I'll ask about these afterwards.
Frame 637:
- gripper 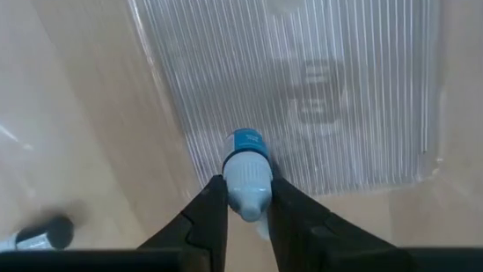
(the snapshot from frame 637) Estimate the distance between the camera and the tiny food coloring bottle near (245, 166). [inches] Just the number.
3.8
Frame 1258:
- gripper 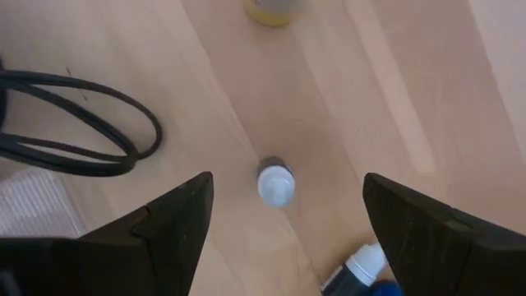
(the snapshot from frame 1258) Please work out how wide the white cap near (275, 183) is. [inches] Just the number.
0.7
